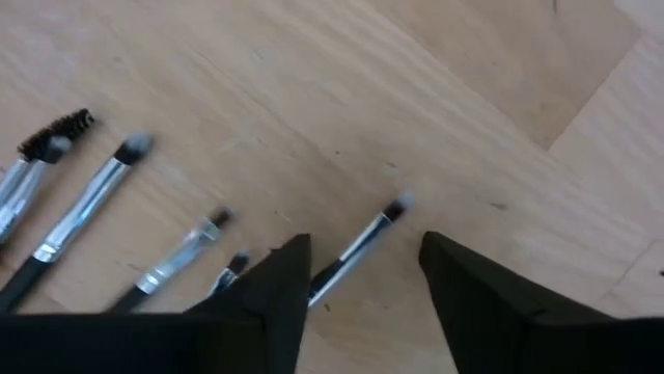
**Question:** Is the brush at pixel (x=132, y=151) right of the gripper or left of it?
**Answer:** Left.

